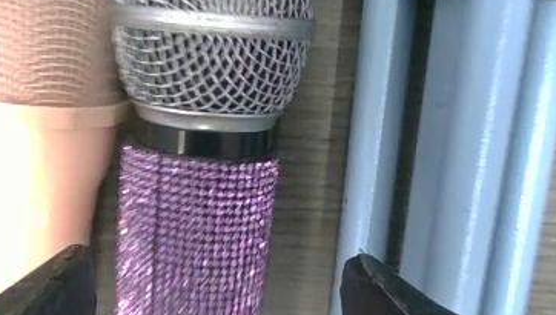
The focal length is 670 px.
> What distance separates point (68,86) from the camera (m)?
0.157 metres, roughly.
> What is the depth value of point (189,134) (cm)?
Depth: 15.4 centimetres.
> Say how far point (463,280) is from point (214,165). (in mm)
Close to 64 millimetres.
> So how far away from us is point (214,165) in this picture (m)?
Maybe 0.155 metres.
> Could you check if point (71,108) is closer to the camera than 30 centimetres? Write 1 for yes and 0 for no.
1
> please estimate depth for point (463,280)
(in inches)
Depth: 6.2 inches.
